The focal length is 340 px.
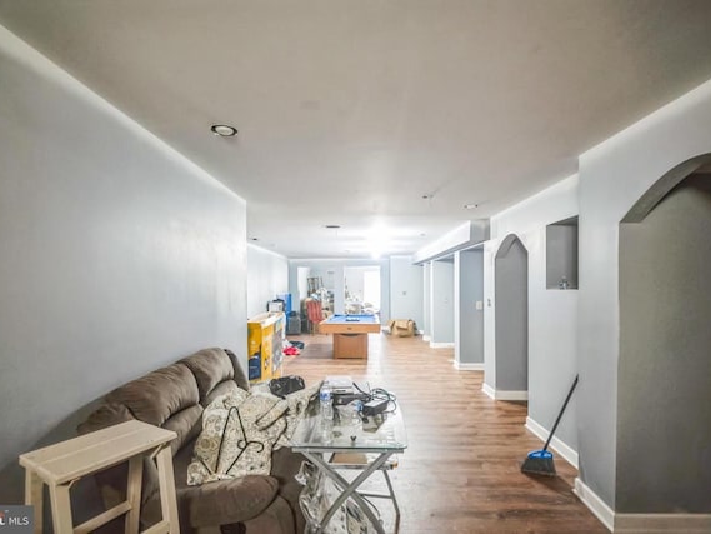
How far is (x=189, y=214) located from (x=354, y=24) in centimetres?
184

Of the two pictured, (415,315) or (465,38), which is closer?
(465,38)

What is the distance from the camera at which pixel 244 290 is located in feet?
12.1

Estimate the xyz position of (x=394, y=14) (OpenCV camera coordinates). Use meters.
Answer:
(0.12, -0.80, 1.09)

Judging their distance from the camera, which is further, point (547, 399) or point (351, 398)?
point (547, 399)

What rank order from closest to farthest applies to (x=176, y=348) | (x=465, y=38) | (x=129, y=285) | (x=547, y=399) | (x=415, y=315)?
(x=465, y=38) → (x=129, y=285) → (x=176, y=348) → (x=547, y=399) → (x=415, y=315)

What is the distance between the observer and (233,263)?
3.34m

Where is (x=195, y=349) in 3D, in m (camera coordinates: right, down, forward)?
(-1.21, 0.62, 2.54)

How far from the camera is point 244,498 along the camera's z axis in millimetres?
1526

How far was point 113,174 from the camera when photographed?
1.67 m

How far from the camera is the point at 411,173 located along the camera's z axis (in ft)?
8.92

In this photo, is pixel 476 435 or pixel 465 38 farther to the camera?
pixel 476 435

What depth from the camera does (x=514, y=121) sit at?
185cm

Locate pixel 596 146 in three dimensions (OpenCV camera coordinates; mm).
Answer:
(1534, -764, 2213)

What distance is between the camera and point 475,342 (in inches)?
240

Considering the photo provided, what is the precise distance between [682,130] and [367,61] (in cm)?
153

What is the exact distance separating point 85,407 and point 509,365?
4.50 metres

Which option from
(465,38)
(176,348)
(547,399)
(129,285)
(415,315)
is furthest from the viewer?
(415,315)

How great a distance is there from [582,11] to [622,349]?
1.82 m

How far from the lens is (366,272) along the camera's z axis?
42.7ft

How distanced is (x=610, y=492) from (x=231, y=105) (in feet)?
10.1

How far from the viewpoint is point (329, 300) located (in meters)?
12.2

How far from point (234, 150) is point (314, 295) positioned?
32.8 ft
